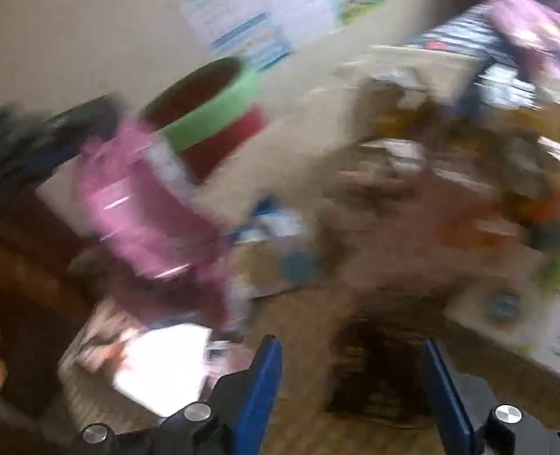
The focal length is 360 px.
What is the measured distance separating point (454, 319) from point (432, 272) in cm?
2.3

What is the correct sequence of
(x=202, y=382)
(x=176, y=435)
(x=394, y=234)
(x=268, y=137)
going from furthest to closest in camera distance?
(x=268, y=137), (x=202, y=382), (x=394, y=234), (x=176, y=435)

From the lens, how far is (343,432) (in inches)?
6.17

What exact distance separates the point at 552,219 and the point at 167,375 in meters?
0.242

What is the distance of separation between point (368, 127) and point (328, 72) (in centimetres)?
183.7

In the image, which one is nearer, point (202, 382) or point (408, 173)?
point (408, 173)

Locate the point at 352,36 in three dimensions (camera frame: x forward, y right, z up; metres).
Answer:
(1.872, 0.375, 1.146)

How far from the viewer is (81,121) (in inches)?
6.24

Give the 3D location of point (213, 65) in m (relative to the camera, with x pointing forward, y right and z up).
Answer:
(0.467, -0.103, 0.229)

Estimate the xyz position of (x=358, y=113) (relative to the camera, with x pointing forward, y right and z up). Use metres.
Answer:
(0.273, 0.060, 0.093)

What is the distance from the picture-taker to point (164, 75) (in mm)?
1447

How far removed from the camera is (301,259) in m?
0.216

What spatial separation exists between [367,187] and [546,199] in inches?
3.74

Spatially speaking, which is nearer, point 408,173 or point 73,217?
point 408,173

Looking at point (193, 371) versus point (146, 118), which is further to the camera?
point (146, 118)

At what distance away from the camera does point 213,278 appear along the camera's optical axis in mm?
156

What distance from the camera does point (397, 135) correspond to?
10.11 inches

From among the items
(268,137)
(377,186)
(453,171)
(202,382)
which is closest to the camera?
(453,171)

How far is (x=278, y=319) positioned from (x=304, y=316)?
0.69 inches

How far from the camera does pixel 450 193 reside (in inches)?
5.08

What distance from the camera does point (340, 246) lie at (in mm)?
211

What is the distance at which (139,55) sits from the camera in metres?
1.338

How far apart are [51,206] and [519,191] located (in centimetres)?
164.4
